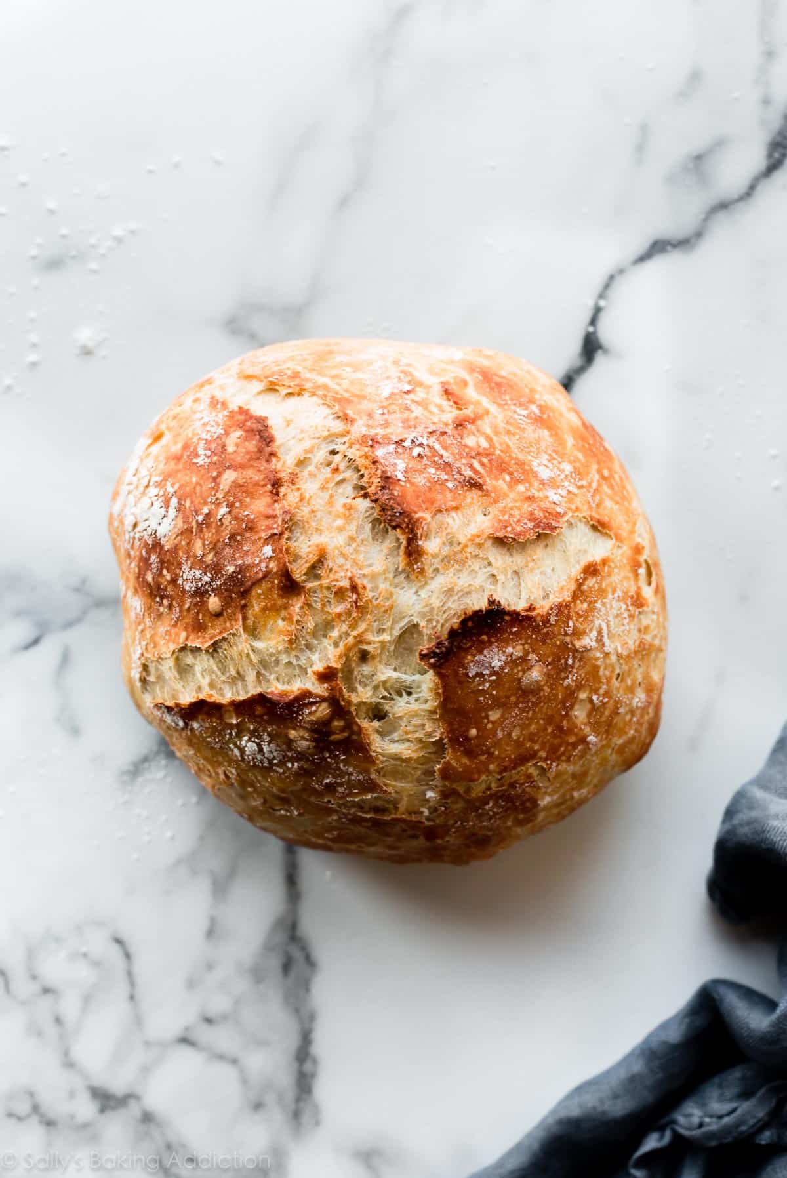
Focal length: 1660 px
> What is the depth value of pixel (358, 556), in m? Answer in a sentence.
The camera is separated from pixel (358, 556) by 0.593 m.
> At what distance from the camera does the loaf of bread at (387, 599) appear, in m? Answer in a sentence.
Seen from the camera, the loaf of bread at (387, 599) lies at a depth of 0.592 m.
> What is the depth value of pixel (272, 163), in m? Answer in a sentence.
The depth of pixel (272, 163) is 0.722 m.
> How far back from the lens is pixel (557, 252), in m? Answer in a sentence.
The camera is separated from pixel (557, 252) by 0.722 m.
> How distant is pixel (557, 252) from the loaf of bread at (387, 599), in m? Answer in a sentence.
The distance from the loaf of bread at (387, 599) to pixel (557, 252) is 0.212 m.
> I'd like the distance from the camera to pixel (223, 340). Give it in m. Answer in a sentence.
In camera coordinates, pixel (223, 340) has a depth of 0.723 m.
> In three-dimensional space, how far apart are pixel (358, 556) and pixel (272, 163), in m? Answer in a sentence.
The vector from pixel (358, 556) to pixel (272, 163) has a length of 0.220 m.
